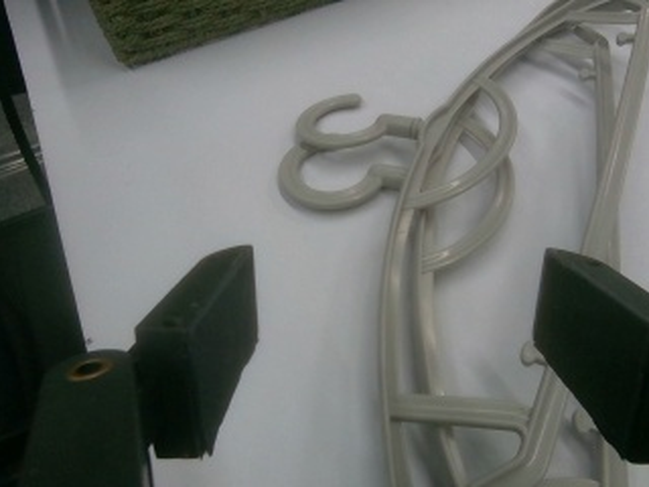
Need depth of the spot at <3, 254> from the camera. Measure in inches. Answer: 14.0 inches
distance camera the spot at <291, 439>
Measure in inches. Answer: 7.2 inches
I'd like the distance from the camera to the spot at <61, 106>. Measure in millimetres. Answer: 322 millimetres
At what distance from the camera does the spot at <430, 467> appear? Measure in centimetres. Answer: 17.2 centimetres
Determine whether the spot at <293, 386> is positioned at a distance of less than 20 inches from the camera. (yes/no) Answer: Yes
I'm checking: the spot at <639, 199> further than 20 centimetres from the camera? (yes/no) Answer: Yes
